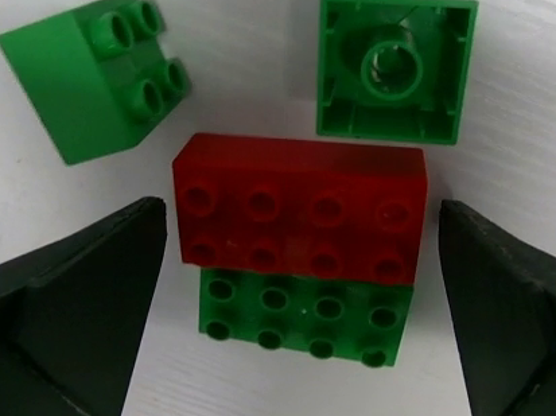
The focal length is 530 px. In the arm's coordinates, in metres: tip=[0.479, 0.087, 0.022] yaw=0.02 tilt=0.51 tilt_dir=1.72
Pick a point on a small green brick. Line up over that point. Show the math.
Small green brick: at (90, 66)
Spot straight below the gripper: (299, 211)
Offset right in the image: about -0.040 m
Offset up in the image: about 0.047 m
Image right, in the arm's axes = (cos(yaw), sin(yaw)) = (cos(0.02), sin(0.02)) = (1.000, 0.020)
Image up, in the arm's axes = (-sin(yaw), cos(yaw)) = (-0.020, 1.000)
Move = offset right * image right + offset up * image up = -0.040 * (1.000, 0.020) + 0.047 * (-0.020, 1.000) = (-0.041, 0.046) m
New position = tip + move = (0.479, 0.087) + (-0.041, 0.046) = (0.438, 0.133) m
Length of the move = sqrt((-0.041)^2 + 0.046^2) = 0.062 m
Lined up before moving (within 0.02 m)? 0.062 >= 0.02, so no
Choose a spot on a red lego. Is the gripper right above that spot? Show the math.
Red lego: at (330, 210)
Spot straight below the gripper: (299, 211)
Offset right in the image: about 0.009 m
Offset up in the image: about 0.009 m
Image right, in the arm's axes = (cos(yaw), sin(yaw)) = (cos(0.02), sin(0.02)) = (1.000, 0.020)
Image up, in the arm's axes = (-sin(yaw), cos(yaw)) = (-0.020, 1.000)
Move = offset right * image right + offset up * image up = 0.009 * (1.000, 0.020) + 0.009 * (-0.020, 1.000) = (0.009, 0.009) m
New position = tip + move = (0.479, 0.087) + (0.009, 0.009) = (0.488, 0.096) m
Length of the move = sqrt(0.009^2 + 0.009^2) = 0.013 m
Lined up (within 0.02 m)? 0.013 < 0.02, so yes
